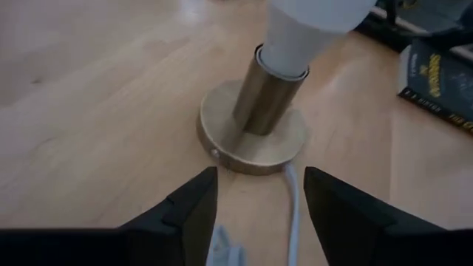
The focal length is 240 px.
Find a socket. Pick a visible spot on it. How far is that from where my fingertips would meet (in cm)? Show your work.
Where the fingertips would meet: pixel (260, 177), depth ≈ 11.0 cm
Socket: pixel (253, 128), depth ≈ 19.1 cm
Forward = object depth - fingertip depth = 19.1 - 11.0 = 8.1 cm
Right of the fingertips ≈ 0.2 cm
Down from the fingertips ≈ -2.5 cm
Straight-line distance = √(forward² + right² + down²) = √(8.1² + 0.2² + (-2.5)²) = 8.5 cm
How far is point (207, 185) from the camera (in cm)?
8.4
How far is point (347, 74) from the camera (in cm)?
33.0
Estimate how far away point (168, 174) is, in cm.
17.7
